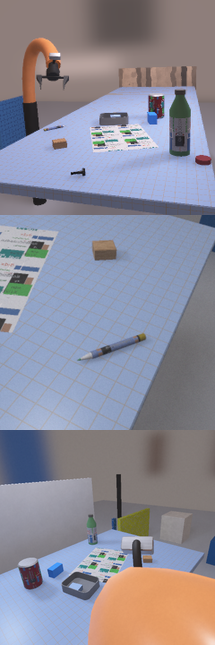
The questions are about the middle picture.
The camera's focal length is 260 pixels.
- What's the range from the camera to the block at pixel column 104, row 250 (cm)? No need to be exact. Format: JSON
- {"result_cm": 49}
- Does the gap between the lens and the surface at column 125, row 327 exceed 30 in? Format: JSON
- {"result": false}
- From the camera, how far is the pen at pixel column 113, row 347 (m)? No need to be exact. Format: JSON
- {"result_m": 0.35}
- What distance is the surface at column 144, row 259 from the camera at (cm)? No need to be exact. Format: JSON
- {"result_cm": 52}
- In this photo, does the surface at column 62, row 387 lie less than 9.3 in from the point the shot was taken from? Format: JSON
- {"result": false}
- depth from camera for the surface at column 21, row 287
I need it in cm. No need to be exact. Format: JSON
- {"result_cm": 44}
